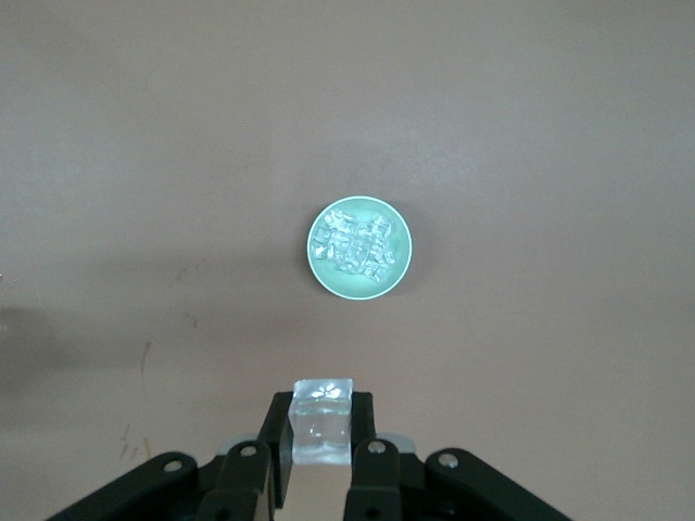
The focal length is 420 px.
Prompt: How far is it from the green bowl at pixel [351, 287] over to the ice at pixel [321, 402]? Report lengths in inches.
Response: The green bowl at pixel [351, 287] and the ice at pixel [321, 402] sit about 17.1in from each other.

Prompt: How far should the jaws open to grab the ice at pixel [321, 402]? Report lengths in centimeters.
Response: The physical width of the ice at pixel [321, 402] comes out to 2.0cm.

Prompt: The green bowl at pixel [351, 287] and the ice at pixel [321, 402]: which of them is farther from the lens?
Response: Looking at the green bowl at pixel [351, 287] and the ice at pixel [321, 402], the one further back is the green bowl.

